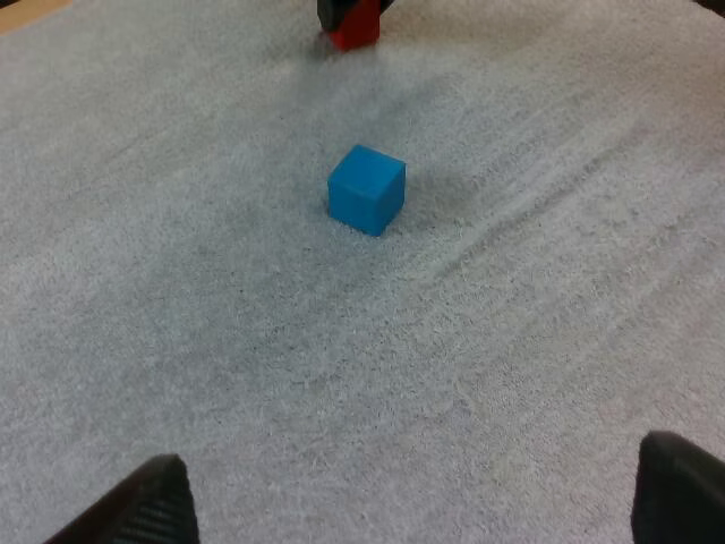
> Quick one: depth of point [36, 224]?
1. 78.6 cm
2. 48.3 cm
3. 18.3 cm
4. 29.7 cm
2.
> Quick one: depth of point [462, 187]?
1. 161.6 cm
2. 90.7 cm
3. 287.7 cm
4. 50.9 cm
4.
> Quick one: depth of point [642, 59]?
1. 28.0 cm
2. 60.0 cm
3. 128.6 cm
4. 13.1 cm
2.
